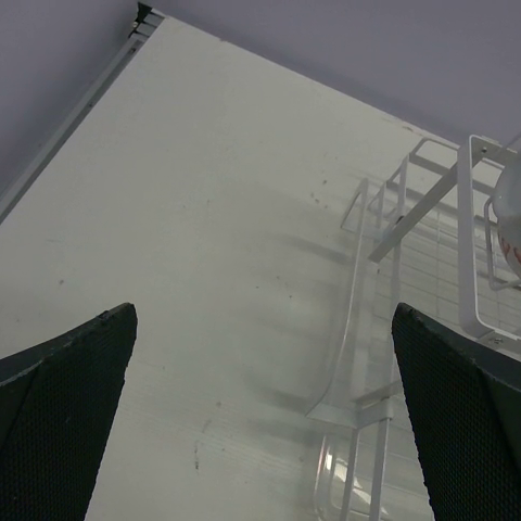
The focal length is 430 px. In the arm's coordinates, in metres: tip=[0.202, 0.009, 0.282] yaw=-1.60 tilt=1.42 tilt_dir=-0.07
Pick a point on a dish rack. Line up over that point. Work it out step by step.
Dish rack: at (411, 265)
Going straight down, the gripper lands at: (182, 453)
Gap right in the image ≈ 0.267 m
Gap up in the image ≈ 0.238 m
Image right, in the arm's axes = (cos(yaw), sin(yaw)) = (cos(-1.60), sin(-1.60)) = (-0.029, -1.000)
Image up, in the arm's axes = (-sin(yaw), cos(yaw)) = (1.000, -0.029)
Move = gap right × image right + gap up × image up = 0.267 × (-0.029, -1.000) + 0.238 × (1.000, -0.029) = (0.230, -0.274) m
Target = tip + move = (0.202, 0.009) + (0.230, -0.274) = (0.432, -0.265) m
Length of the move = √(0.230² + (-0.274)²) = 0.358 m
Lined up before the move (within 0.02 m)? 0.358 ≥ 0.02, so no
